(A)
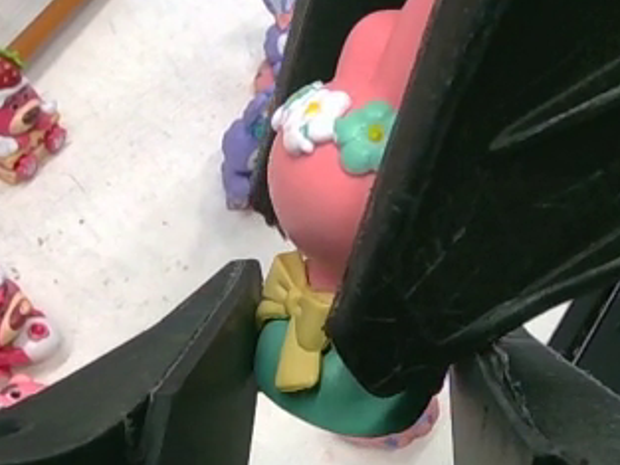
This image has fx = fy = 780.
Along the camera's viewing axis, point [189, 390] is 9.3 cm out.
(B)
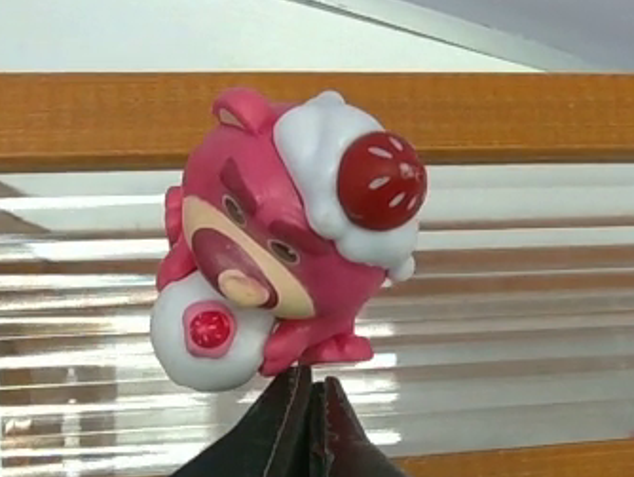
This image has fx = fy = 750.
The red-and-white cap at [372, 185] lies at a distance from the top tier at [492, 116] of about 6.3 cm.
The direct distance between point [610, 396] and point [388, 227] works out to 8.0 cm.
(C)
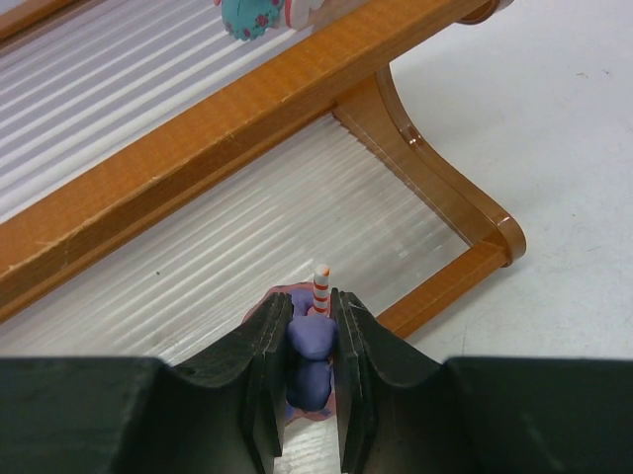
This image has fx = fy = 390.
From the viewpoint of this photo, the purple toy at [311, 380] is 10.7 cm away.
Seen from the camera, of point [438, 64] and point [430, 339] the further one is point [438, 64].
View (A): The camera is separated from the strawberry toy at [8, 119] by 44.9 cm.
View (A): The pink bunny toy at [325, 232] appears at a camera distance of 11.6 cm.
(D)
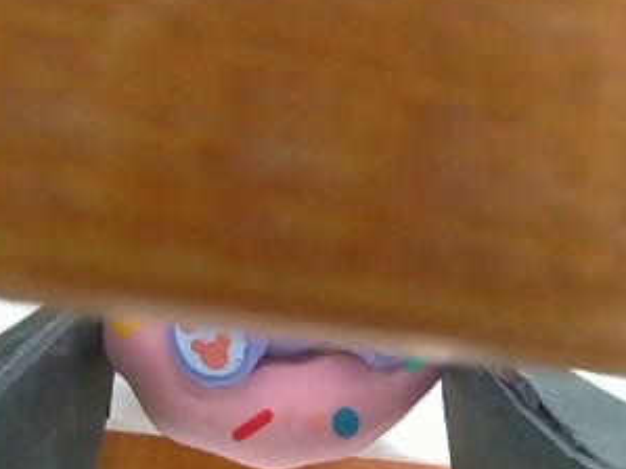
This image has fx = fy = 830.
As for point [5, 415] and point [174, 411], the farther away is point [174, 411].
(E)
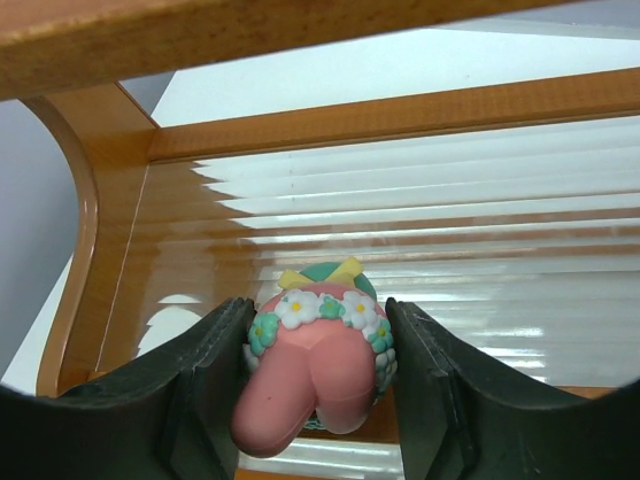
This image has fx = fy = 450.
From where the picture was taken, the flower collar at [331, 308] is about 11.6 cm away.
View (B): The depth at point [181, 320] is 13.4 cm.
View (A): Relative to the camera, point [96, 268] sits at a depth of 45.5 cm.
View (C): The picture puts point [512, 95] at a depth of 29.2 cm.
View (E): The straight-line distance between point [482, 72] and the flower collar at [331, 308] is 34.9 cm.
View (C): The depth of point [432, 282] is 21.3 cm.
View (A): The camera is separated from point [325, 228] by 11.6 cm.
